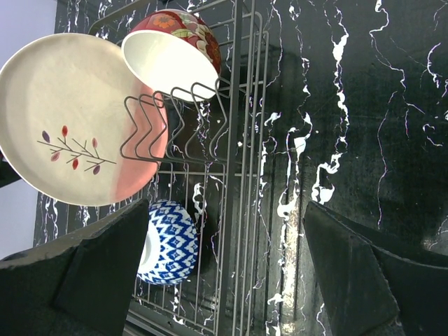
**Say the red-flowered cream bowl seen at (x=170, y=50) slides left. Does it end up farther from the gripper?**
Yes.

**Looking from the gripper camera, is the blue-and-white patterned bowl seen at (x=170, y=250) or the pale round plate seen at (x=66, y=84) the one farther from the fingertips?**
The pale round plate.

**The direction from the rack seen at (x=211, y=173) to the blue-and-white patterned bowl seen at (x=170, y=250) in the image: down or up?**
Down.

**The rack seen at (x=211, y=173) is the destination. Which way should the pale round plate seen at (x=66, y=84) be pushed: left or right?**
Right.

**with the red-flowered cream bowl seen at (x=170, y=50) as reference, is the blue-and-white patterned bowl seen at (x=170, y=250) up or down in the image**
Down.

